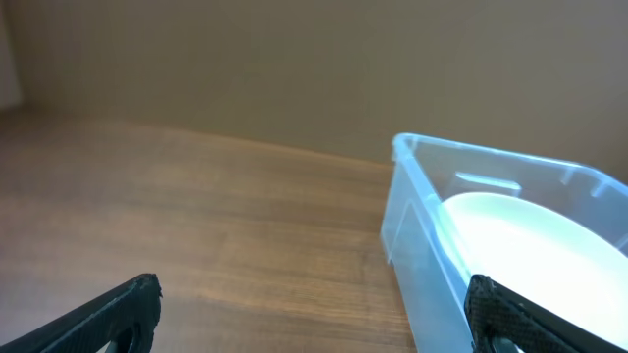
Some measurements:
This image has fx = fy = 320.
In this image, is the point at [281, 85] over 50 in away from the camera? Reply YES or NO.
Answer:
NO
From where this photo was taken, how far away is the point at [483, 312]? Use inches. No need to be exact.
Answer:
It's 3 in away.
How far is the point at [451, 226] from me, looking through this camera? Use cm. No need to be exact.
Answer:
It's about 24 cm away.
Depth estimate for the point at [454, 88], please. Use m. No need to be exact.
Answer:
That's 0.56 m.
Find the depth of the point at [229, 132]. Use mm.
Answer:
Looks like 621 mm.
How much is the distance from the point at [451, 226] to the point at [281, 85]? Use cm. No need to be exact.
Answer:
Roughly 42 cm.
